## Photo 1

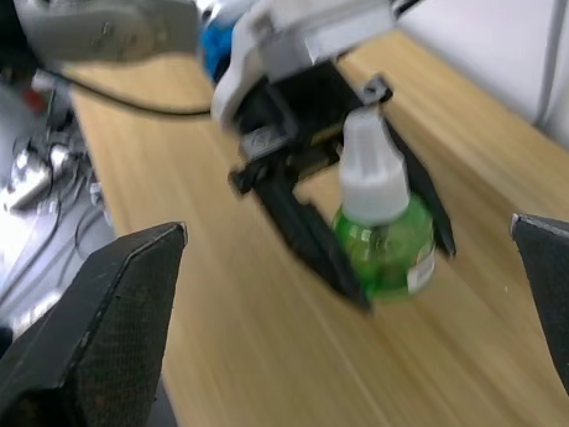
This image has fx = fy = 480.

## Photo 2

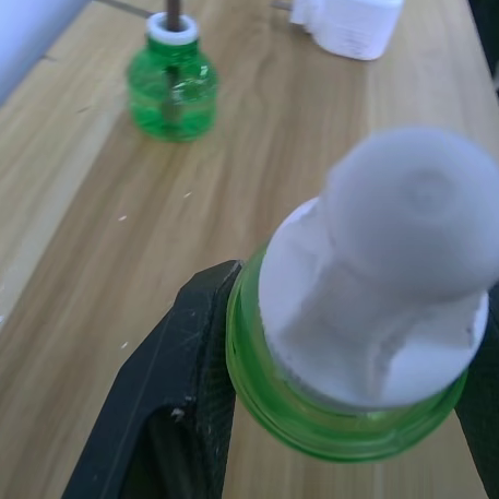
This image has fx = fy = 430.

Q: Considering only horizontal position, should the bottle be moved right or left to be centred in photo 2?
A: right
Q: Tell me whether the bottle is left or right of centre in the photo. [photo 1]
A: right
